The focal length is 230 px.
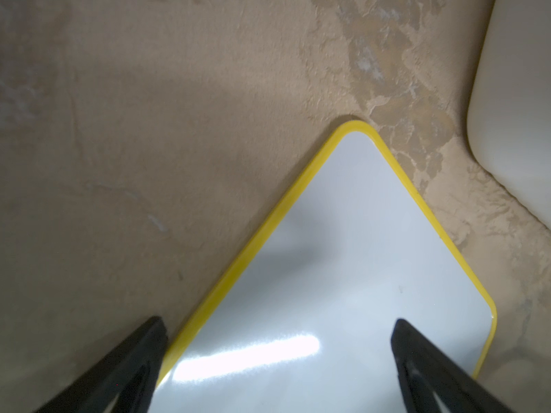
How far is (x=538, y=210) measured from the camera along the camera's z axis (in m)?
0.174

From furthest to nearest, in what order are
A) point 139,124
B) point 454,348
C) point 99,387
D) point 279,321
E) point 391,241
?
point 454,348 → point 391,241 → point 279,321 → point 139,124 → point 99,387

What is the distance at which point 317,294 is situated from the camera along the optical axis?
119 mm

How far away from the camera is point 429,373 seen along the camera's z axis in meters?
0.073

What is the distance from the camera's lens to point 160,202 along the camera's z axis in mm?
90

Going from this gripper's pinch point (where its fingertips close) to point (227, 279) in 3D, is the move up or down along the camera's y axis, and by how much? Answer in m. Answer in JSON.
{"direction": "up", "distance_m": 0.019}

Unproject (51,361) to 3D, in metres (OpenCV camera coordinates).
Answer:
(-0.075, 0.049, 0.081)

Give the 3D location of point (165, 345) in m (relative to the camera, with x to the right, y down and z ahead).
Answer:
(-0.044, 0.053, 0.097)

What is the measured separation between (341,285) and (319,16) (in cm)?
12.7

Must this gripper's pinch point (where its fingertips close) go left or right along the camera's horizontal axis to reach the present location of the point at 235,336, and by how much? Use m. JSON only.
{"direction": "left", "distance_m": 0.020}

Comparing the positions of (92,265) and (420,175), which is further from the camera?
(420,175)

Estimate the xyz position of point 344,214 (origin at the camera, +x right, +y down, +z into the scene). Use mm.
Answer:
(37, 4, 121)

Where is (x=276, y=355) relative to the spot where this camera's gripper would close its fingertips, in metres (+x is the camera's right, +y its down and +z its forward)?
(-0.002, 0.018, 0.016)

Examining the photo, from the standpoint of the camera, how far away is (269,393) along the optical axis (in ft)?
0.371

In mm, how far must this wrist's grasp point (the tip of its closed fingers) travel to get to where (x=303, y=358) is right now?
35

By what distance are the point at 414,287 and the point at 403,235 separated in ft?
0.114

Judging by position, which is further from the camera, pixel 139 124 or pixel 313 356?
pixel 313 356

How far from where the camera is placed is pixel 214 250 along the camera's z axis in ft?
0.322

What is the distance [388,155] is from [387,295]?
0.077m

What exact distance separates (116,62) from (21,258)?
0.224 feet

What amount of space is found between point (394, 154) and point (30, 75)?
0.159 m

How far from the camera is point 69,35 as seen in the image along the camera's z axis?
77 mm

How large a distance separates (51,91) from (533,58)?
9.31 inches

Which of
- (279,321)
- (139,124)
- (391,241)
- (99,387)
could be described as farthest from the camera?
(391,241)

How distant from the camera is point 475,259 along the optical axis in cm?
17.2

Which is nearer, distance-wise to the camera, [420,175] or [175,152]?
[175,152]

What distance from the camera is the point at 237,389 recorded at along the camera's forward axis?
107mm
